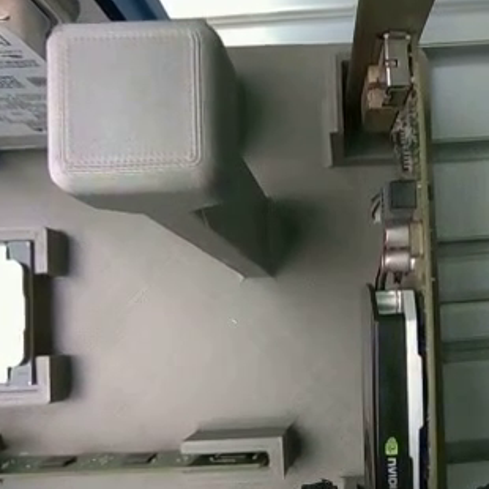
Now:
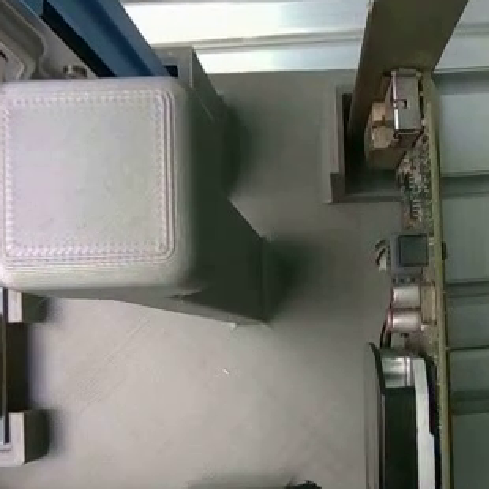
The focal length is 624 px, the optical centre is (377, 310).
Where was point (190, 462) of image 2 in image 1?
[201, 405]
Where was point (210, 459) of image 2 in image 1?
[220, 402]
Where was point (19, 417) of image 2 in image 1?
[45, 360]
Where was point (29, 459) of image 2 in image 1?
[54, 400]
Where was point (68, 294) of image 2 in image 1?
[110, 206]
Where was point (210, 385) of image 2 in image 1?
[220, 334]
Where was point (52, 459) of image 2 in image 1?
[75, 401]
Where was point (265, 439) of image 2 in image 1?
[270, 383]
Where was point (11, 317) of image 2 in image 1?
[38, 269]
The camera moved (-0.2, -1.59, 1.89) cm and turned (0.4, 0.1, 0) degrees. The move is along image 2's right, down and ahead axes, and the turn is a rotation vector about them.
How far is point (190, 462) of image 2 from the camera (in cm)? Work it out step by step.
Same point in image 1: (201, 405)
Lens distortion: small
Without the rotation = (201, 405) rotated by (-0.4, -0.1, 0) degrees = (200, 410)
Disparity in y = 410 − 462 = -52 px
Pixels from centre = 410 − 310 = 100 px
Depth = (focal length × move down − pixels from centre × move ahead) / disparity = (624 × (-1.59) − 100 × 1.89) / (-52) = (-992.16 − 189) / (-52) = -1181.16 / (-52) = 22.7 cm
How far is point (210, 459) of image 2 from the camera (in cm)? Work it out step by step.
Same point in image 1: (220, 402)
Lens distortion: small
Without the rotation = (220, 402) rotated by (-0.4, -0.1, 0) degrees = (219, 406)
Disparity in y = 406 − 459 = -53 px
Pixels from centre = 406 − 310 = 96 px
Depth = (focal length × move down − pixels from centre × move ahead) / disparity = (624 × (-1.59) − 96 × 1.89) / (-53) = (-992.16 − 181.44) / (-53) = -1173.6 / (-53) = 22.1 cm
